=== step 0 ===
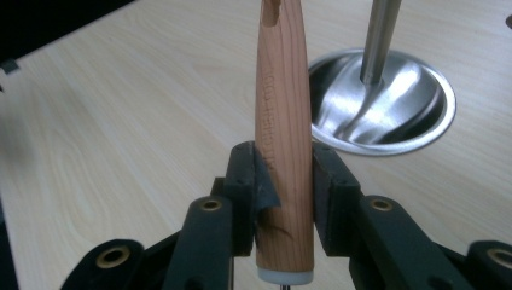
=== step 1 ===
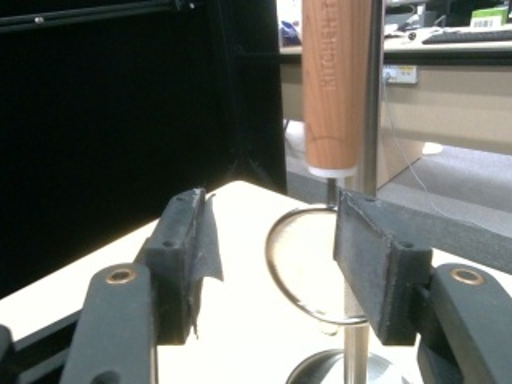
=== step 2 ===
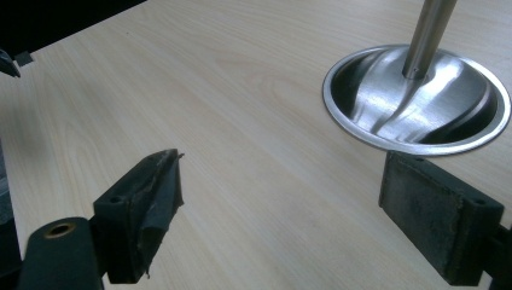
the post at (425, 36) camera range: 19.0 cm
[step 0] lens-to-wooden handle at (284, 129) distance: 8.9 cm
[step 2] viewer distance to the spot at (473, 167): 18.3 cm
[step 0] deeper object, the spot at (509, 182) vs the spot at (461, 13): The spot at (461, 13)
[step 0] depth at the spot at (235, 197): 7.5 cm
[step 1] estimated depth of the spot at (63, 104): 106.8 cm
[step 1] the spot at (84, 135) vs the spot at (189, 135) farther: The spot at (189, 135)
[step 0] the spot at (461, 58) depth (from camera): 26.6 cm
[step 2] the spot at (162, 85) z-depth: 30.2 cm
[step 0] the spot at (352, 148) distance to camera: 22.0 cm
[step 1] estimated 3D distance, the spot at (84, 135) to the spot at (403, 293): 123.2 cm
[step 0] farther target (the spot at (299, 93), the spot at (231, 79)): The spot at (231, 79)
